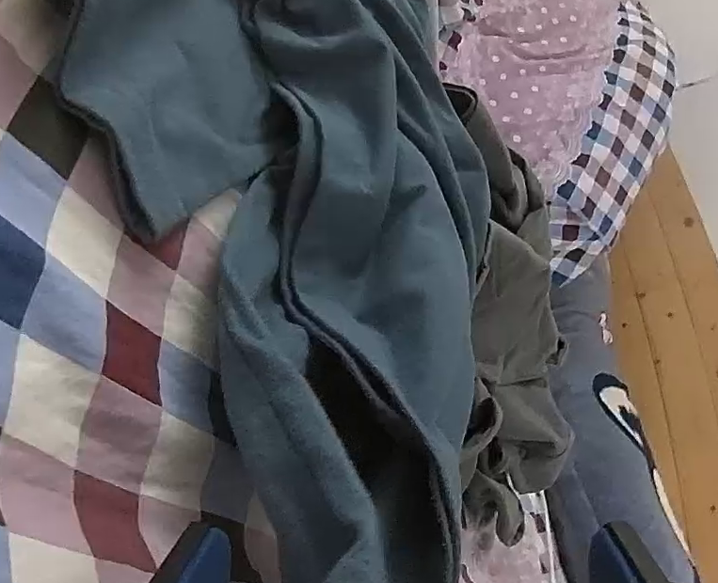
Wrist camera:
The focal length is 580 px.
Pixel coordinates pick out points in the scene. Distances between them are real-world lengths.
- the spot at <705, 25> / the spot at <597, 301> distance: 88 cm
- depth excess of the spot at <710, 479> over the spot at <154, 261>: 67 cm
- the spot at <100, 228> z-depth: 15 cm
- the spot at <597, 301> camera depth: 92 cm
